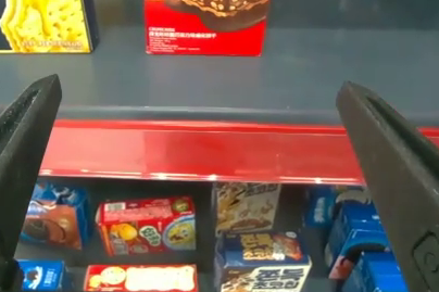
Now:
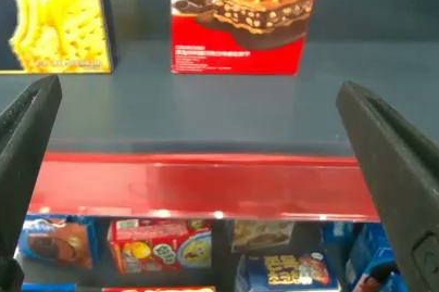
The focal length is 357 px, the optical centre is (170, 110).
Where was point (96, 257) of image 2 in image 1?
[85, 237]
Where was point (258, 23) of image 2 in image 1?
[221, 6]
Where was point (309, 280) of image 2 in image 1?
[281, 256]
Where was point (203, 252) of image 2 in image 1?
[188, 234]
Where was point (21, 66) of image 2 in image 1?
[9, 46]
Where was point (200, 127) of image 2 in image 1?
[166, 99]
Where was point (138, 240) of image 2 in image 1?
[125, 222]
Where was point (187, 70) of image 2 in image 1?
[160, 50]
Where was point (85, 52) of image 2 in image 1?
[66, 33]
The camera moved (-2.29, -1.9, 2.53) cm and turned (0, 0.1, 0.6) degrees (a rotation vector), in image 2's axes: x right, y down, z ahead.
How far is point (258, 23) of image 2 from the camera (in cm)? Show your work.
Same point in image 1: (221, 6)
Lens distortion: small
With the camera's turn undone = (221, 6) rotated by (0, -0.1, -0.6) degrees = (219, 6)
Disparity in x = 219 − 258 = -39 px
Pixels from centre = 219 − 170 = 49 px
Depth = (focal length × move right − pixels from centre × move ahead) / disparity = (357 × (-2.29) − 49 × 2.53) / (-39) = (-817.53 − 123.97) / (-39) = -941.5 / (-39) = 24.1 cm
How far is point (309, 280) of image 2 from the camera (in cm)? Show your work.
Same point in image 1: (281, 256)
Lens distortion: small
With the camera's turn undone = (281, 256) rotated by (0, -0.1, -0.6) degrees = (282, 255)
Disparity in x = 282 − 309 = -27 px
Pixels from centre = 282 − 170 = 112 px
Depth = (focal length × move right − pixels from centre × move ahead) / disparity = (357 × (-2.29) − 112 × 2.53) / (-27) = (-817.53 − 283.36) / (-27) = -1100.89 / (-27) = 40.8 cm
